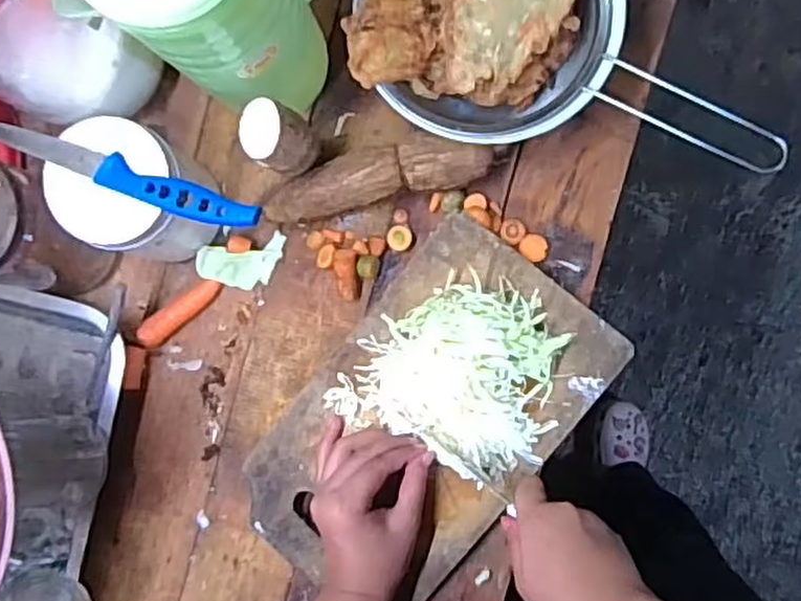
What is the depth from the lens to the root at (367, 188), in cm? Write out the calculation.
Opposite edges: (264, 207), (500, 153)
Actual size across the view ≈ 18.8 cm
Size in the image = √((500 - 264)² + (207 - 153)²) = 242 px
Focal length ≈ 730 px
Distance = focal length × actual size / size in the image = 730 × 18.8 / 242 = 56.7 cm
